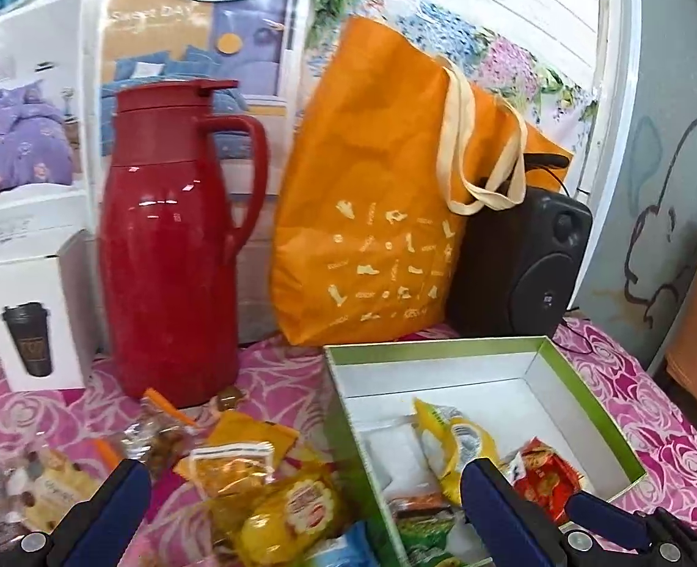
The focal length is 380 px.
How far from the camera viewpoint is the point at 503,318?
408 mm

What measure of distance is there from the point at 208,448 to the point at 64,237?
0.833ft

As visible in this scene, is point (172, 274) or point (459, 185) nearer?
point (172, 274)

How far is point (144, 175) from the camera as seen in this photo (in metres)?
0.255

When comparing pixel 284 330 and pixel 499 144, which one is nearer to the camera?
pixel 284 330

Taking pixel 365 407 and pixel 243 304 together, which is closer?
pixel 365 407

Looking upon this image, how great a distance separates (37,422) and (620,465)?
1.892ft

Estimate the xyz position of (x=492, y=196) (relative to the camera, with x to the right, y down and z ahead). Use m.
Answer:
(0.152, -0.096, 0.373)

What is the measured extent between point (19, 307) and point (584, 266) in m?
0.821

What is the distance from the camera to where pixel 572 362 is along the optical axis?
0.491 meters

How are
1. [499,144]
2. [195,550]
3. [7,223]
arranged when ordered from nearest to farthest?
[195,550] < [7,223] < [499,144]

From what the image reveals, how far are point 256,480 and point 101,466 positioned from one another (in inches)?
5.28

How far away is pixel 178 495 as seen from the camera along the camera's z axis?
229mm

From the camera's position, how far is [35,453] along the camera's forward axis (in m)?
0.159

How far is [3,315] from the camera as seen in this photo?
0.801ft

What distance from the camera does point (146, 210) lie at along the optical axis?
0.261 m

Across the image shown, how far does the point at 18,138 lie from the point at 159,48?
6.75 inches

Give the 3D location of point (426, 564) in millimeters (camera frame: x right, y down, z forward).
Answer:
(58, 180, 193)

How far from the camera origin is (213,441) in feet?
0.844

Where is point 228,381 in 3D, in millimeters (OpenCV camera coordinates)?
(-121, 98, 358)

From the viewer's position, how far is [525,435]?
35.6 cm

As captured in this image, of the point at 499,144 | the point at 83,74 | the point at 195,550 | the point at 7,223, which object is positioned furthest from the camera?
the point at 499,144

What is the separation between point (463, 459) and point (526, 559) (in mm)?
196
